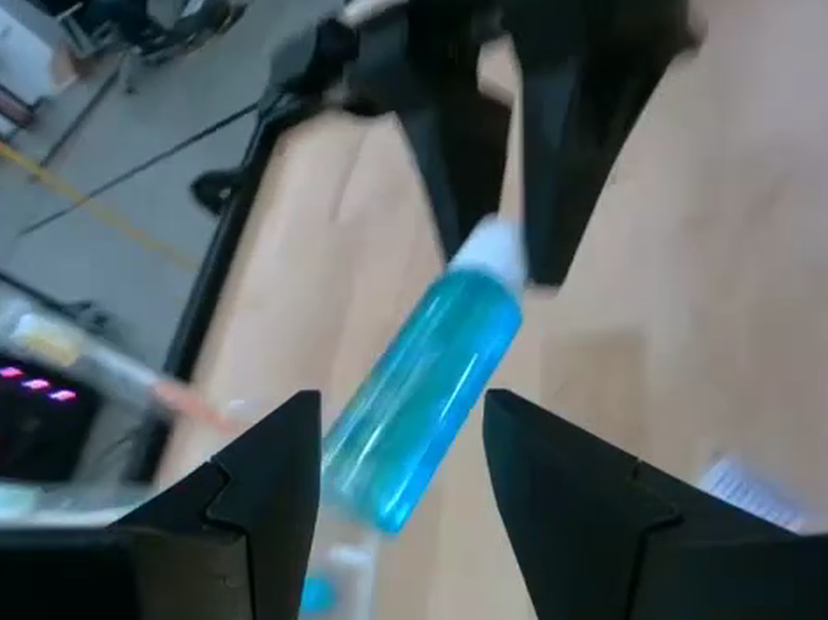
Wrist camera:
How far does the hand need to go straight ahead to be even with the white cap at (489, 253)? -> 5.0 cm
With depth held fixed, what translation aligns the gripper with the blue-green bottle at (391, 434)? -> left 0.1 cm and down 1.1 cm
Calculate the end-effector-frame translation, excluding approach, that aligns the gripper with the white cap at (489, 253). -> right 2.7 cm and up 1.8 cm
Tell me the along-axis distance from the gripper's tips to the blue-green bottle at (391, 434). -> 0.8 cm
